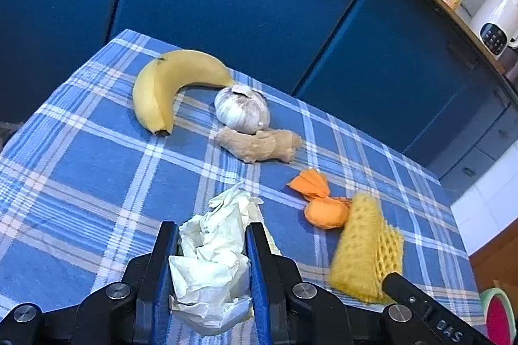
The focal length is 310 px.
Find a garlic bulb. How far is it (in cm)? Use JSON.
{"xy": [242, 109], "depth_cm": 28.8}
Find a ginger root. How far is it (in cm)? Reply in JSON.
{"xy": [273, 143], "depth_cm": 28.3}
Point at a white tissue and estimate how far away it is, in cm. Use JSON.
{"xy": [211, 271], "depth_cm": 9.6}
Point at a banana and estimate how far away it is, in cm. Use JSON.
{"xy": [180, 68], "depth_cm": 29.4}
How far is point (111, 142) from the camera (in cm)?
23.5
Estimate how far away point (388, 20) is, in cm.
51.1
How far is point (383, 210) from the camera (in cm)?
31.1
